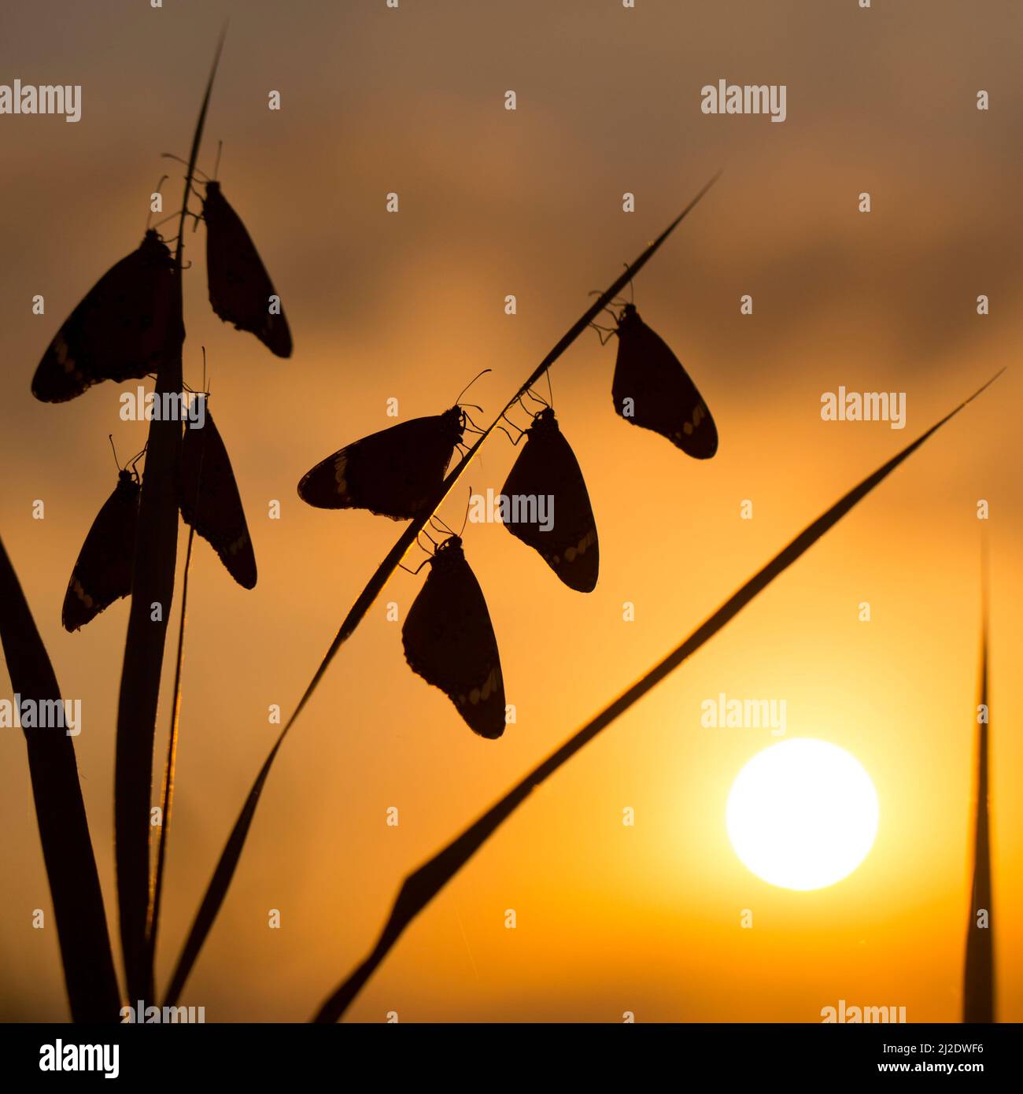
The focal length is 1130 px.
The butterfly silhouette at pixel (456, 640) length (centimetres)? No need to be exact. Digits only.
4
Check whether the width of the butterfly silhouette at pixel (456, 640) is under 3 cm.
Yep
